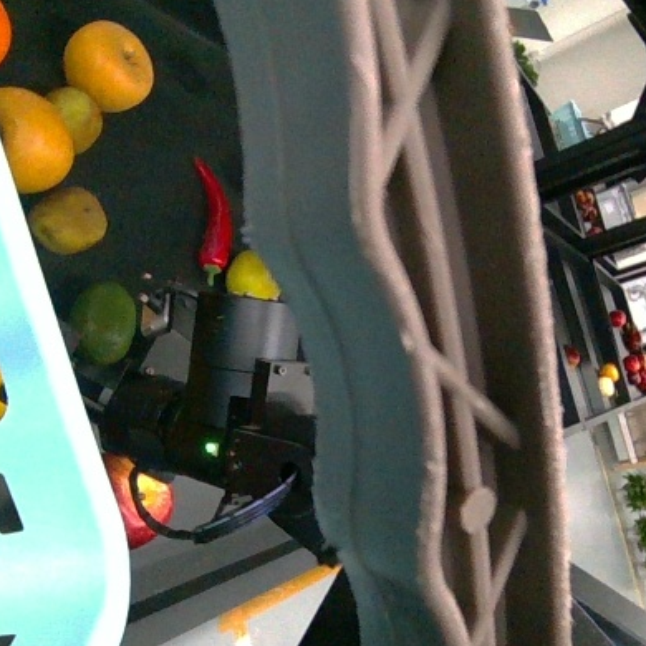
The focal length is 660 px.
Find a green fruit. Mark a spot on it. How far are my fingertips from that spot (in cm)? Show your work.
Where the fingertips would meet: at (425, 514), depth ≈ 10.2 cm
Green fruit: at (106, 310), depth ≈ 55.2 cm
Forward = object depth − fingertip depth = 55.2 − 10.2 = 45.0 cm
Right of the fingertips ≈ -22.8 cm
Down from the fingertips ≈ -7.6 cm
Distance = √(forward² + right² + down²) = √(45.0² + (-22.8)² + (-7.6)²) = 51.0 cm
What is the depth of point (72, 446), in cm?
21.6
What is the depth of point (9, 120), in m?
0.503
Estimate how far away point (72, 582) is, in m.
0.226
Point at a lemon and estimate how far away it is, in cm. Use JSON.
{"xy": [249, 279], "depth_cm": 74.0}
